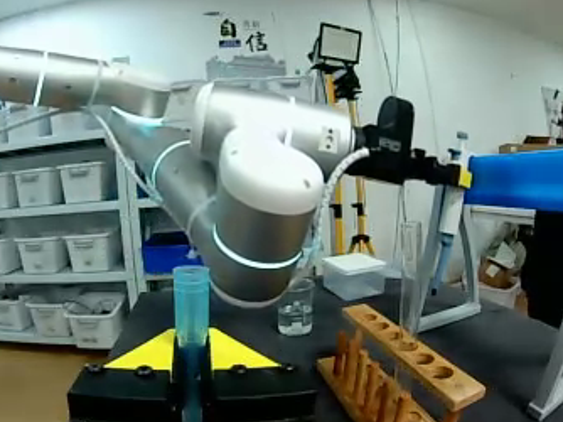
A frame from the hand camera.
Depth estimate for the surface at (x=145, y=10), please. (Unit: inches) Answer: Around 89.8 inches.
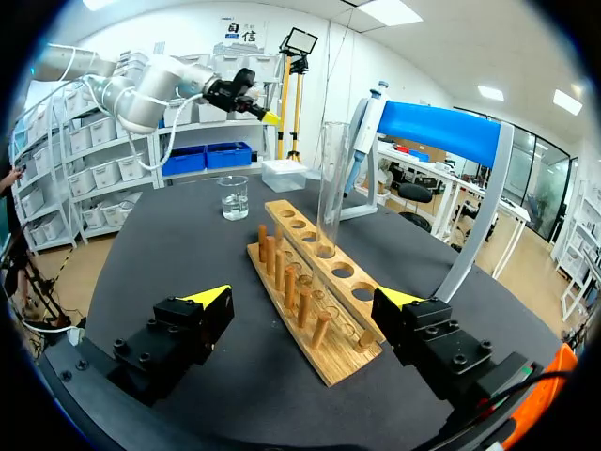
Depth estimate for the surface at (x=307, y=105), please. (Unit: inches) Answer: Around 89.1 inches.
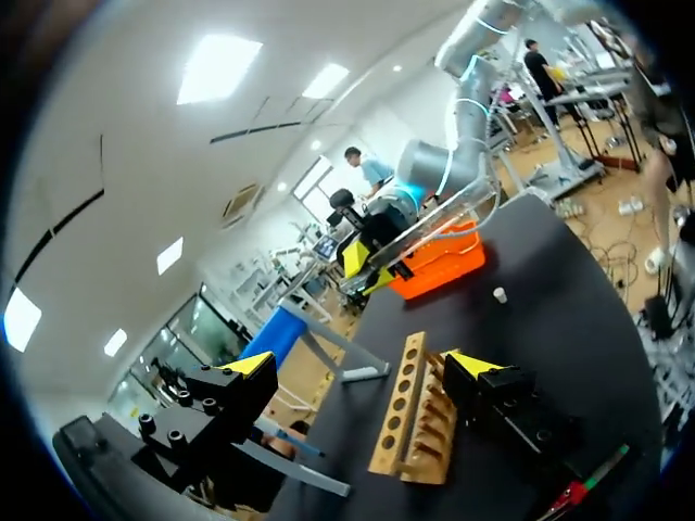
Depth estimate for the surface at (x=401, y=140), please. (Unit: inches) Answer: Around 174.1 inches.
